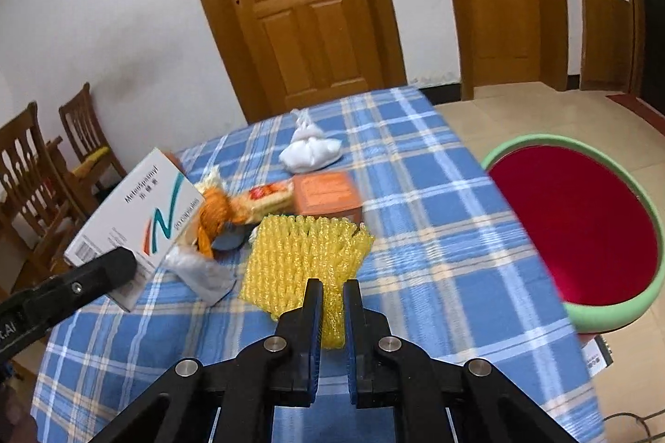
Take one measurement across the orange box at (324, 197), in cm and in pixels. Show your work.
Actual size: about 4.5 cm
Edge pixels: (294, 197), (360, 197)
Size in the image = 360 - 294 = 66 px
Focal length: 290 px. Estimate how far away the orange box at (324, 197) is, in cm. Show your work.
Distance from the camera = focal length * actual size / size in the image = 290 * 4.5 / 66 = 19.8 cm
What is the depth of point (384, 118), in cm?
36.5
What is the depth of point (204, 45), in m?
1.27
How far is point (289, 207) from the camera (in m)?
0.25
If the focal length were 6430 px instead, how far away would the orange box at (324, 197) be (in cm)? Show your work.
Distance from the camera = focal length * actual size / size in the image = 6430 * 4.5 / 66 = 438.4 cm
